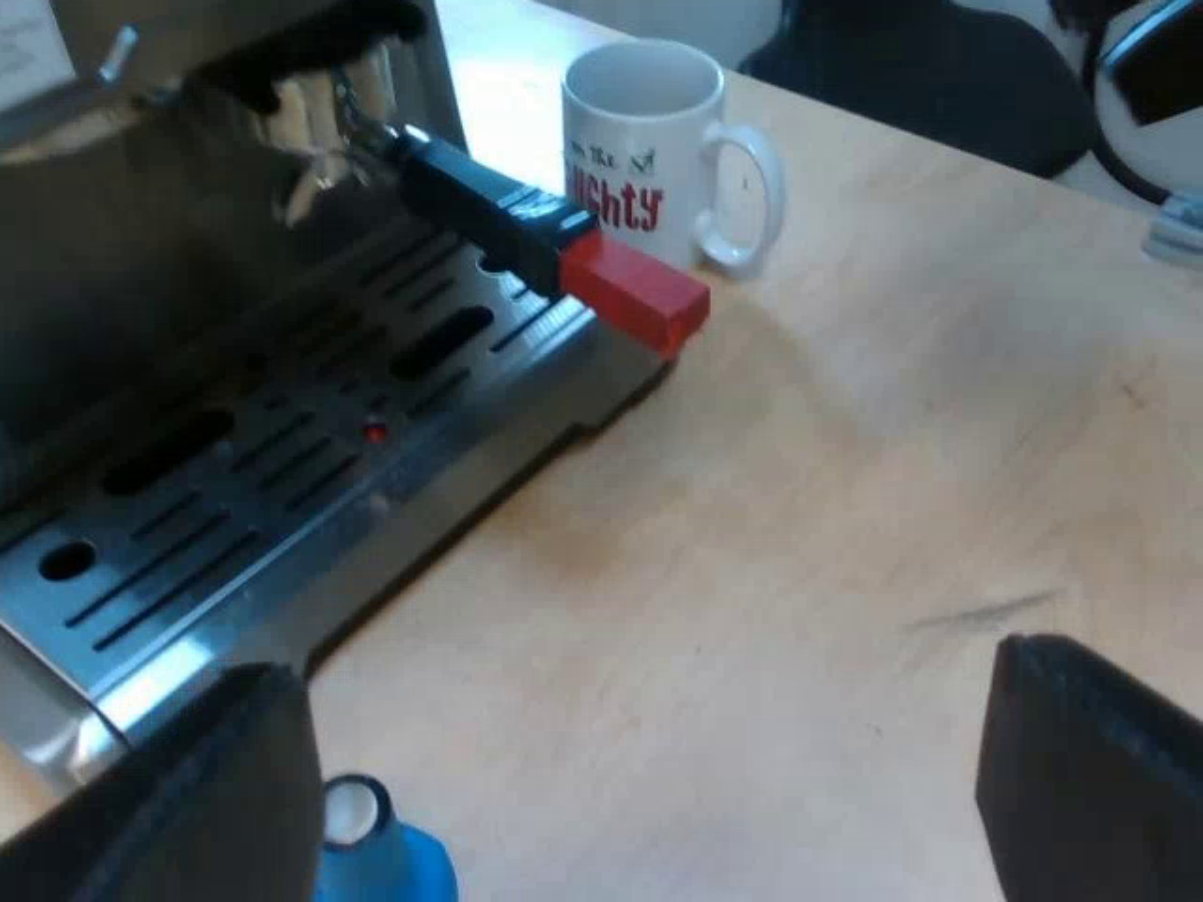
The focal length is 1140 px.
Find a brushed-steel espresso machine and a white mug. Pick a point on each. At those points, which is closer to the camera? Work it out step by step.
Brushed-steel espresso machine: at (273, 384), depth ≈ 46.1 cm
White mug: at (645, 132), depth ≈ 53.7 cm
Depths: 46.1 < 53.7
Answer: brushed-steel espresso machine
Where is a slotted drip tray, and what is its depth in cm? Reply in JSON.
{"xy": [115, 568], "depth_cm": 39.4}
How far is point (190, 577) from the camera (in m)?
0.39
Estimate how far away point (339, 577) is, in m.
0.41
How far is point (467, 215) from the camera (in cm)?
37.2
